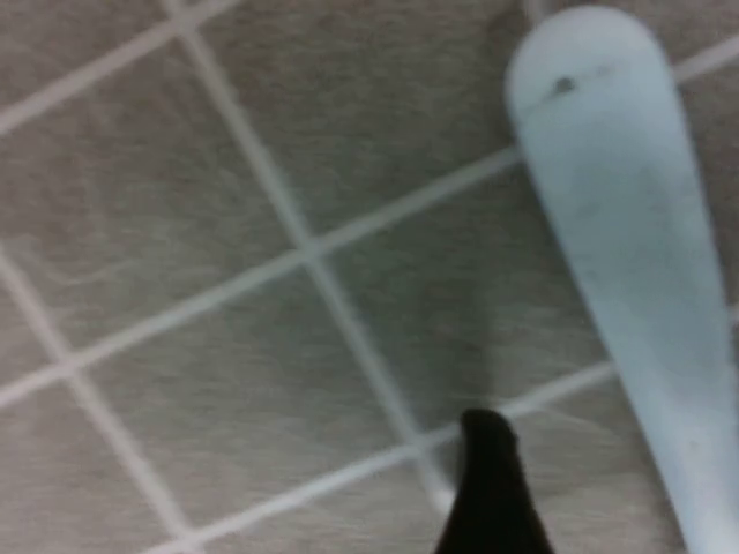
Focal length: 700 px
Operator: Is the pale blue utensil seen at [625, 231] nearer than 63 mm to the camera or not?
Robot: no
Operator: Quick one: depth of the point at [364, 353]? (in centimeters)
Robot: 12.4 cm
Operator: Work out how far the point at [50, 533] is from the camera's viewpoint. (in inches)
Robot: 5.4 in
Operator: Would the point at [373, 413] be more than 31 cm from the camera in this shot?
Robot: no
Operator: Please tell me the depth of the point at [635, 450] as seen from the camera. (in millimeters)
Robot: 125 mm
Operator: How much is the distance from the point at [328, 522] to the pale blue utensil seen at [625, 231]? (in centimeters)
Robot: 7.5 cm
